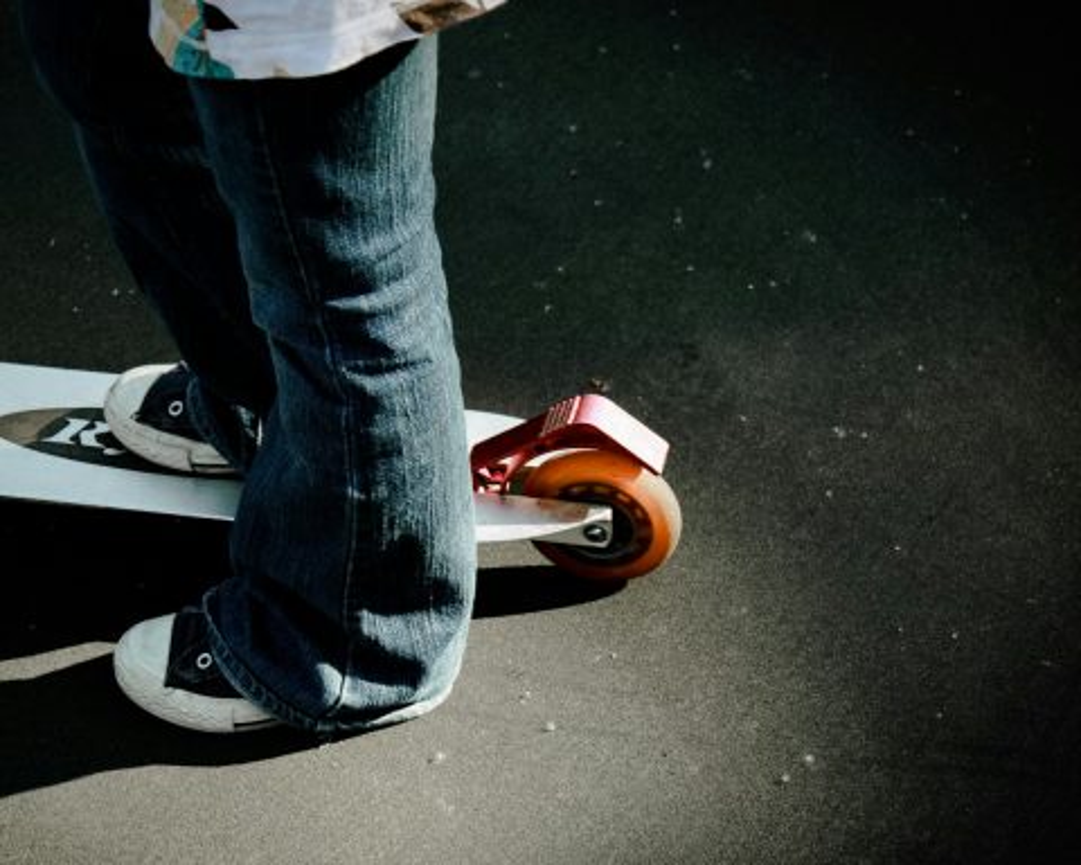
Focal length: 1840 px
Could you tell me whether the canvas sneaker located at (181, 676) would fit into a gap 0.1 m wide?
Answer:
Yep.
